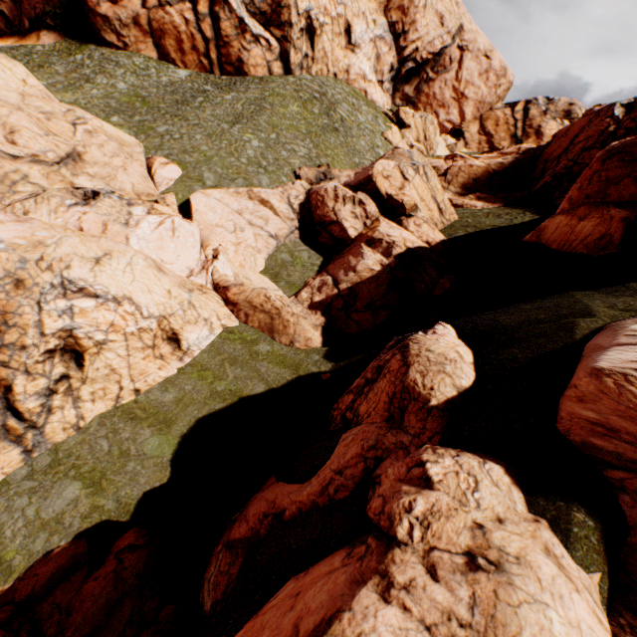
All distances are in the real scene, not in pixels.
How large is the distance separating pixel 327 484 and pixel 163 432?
9.30 meters

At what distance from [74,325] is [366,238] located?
18.8 metres

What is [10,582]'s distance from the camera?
10.2 m

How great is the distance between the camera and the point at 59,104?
81.0ft

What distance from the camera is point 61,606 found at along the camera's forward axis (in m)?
9.57

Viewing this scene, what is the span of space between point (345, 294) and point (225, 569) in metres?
15.4

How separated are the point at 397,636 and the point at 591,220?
20835 millimetres

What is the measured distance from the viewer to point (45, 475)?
12.4 m

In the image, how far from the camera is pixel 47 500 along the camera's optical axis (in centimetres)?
1184

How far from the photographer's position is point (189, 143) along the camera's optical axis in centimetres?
2952

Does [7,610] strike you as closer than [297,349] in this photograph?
Yes

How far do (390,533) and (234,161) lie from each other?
31.4m

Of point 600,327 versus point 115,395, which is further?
point 115,395

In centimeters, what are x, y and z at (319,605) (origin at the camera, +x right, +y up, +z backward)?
(2, -391, -434)

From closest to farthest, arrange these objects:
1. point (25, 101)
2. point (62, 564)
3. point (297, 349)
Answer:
point (62, 564), point (297, 349), point (25, 101)

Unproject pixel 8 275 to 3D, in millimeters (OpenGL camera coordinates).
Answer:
(-11293, 1577, -11602)

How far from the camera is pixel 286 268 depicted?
79.0 ft

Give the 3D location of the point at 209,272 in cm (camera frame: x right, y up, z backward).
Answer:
(-703, 298, -2053)

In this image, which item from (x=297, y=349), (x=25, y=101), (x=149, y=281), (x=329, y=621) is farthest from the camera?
(x=25, y=101)

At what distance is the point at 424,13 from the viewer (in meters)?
50.3

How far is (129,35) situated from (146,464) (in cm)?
4743

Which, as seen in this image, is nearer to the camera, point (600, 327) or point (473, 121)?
point (600, 327)

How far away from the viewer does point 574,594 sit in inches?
159
